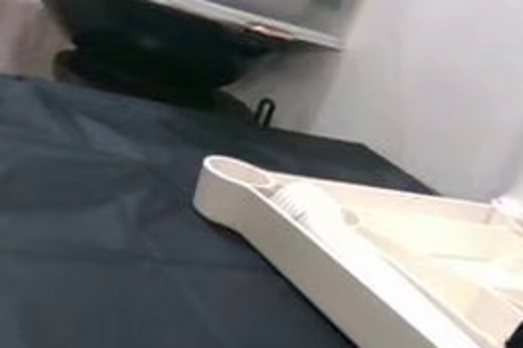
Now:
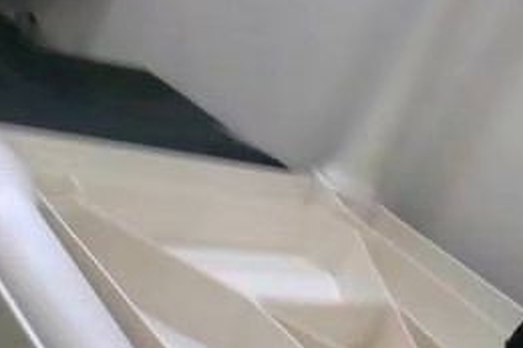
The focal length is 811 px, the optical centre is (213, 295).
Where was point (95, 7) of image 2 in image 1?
[315, 90]
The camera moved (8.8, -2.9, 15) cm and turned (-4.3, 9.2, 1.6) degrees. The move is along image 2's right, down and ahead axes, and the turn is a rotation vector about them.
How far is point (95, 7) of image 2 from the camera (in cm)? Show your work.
In image 1: (315, 90)
Lens distortion: small
Without the rotation = (315, 90) rotated by (4.3, -9.2, -1.6) degrees = (178, 24)
Parallax in x = 178 - 95 = 83 px
Pixels from centre = 178 - 213 = -35 px
Depth = (focal length · move right - pixels from centre · move ahead) / parallax = (811 · 8.8 - (-35) · 15) / 83 = (7136.8 - (-525)) / 83 = 7661.8 / 83 = 92.3 cm
